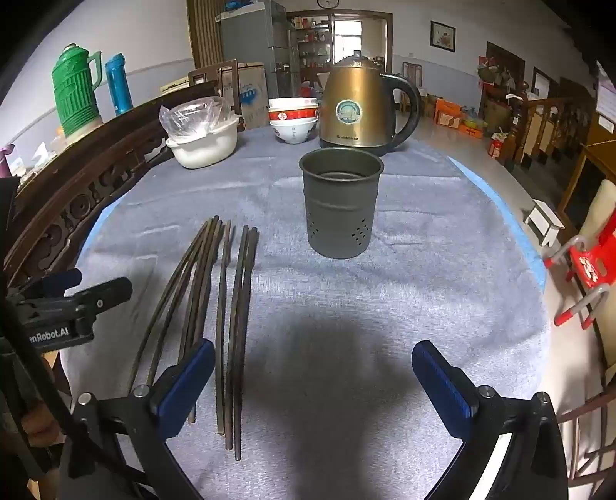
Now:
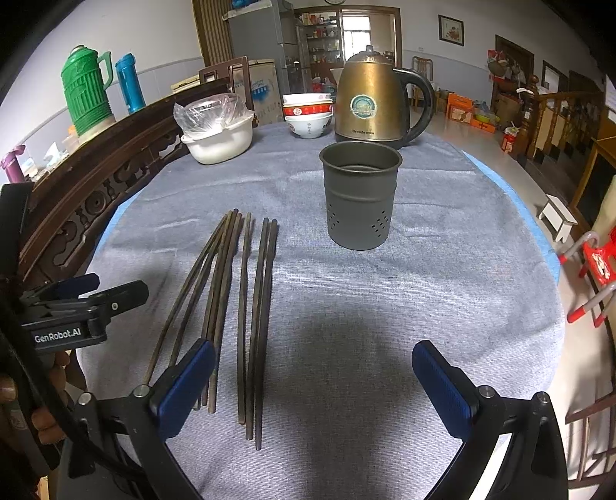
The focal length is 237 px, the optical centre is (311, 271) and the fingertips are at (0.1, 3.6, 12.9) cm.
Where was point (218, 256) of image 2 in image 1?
[197, 264]
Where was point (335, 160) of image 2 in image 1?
[316, 168]
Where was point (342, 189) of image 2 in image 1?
[321, 197]
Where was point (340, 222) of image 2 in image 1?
[319, 230]
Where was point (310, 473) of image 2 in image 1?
[289, 484]
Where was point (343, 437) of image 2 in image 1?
[321, 450]
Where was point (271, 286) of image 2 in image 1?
[249, 295]
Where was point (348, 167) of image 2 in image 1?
[327, 175]
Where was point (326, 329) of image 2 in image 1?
[303, 340]
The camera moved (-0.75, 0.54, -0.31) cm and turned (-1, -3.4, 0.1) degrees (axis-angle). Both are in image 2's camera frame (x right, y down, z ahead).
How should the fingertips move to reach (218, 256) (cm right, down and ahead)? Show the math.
In image 1: (197, 264)
Lens distortion: small
With the camera's turn undone = (197, 264) rotated by (1, 3.4, -0.1) degrees = (214, 260)
Parallax in x = 214 - 218 = -4 px, too small to triangulate
Depth ≈ 26.5 cm
Right of the camera ≈ -11.0 cm
Down from the camera ≈ -1.8 cm
From the fingertips = (right, down, depth) - fingertips = (-11.0, -1.8, 26.5) - (0.1, 3.6, 12.9) = (-11.1, -5.4, 13.6) cm
Is that point where the fingertips would close? no
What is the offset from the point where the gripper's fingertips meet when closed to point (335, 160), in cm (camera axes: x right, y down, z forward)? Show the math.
In image 1: (316, 168)
Lens distortion: small
With the camera's turn undone = (316, 168) rotated by (1, 3.4, -0.1) degrees = (330, 163)
Parallax in x = 330 - 335 = -5 px, too small to triangulate
Depth ≈ 23.7 cm
Right of the camera ≈ 2.6 cm
Down from the camera ≈ -12.0 cm
From the fingertips = (right, down, depth) - fingertips = (2.6, -12.0, 23.7) - (0.1, 3.6, 12.9) = (2.5, -15.6, 10.8) cm
Is that point where the fingertips would close? no
